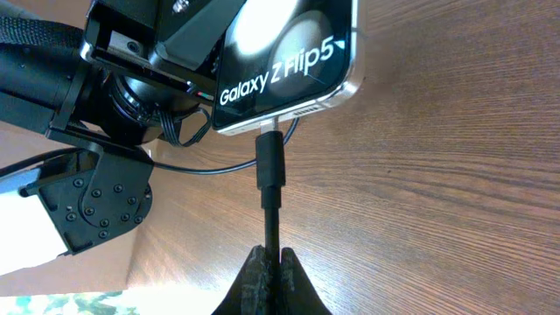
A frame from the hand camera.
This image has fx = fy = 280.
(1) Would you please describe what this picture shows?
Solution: A black item with white lettering reading "Galaxy Z Flip5" is seen above a brown wood-grained surface, with a dark rod below it and black mechanical parts and a cable to the left.
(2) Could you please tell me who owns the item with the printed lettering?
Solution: Sorry, the photo can't show that.
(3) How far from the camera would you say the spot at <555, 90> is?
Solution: 7.2 inches.
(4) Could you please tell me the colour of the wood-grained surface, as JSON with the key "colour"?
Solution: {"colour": "brown"}
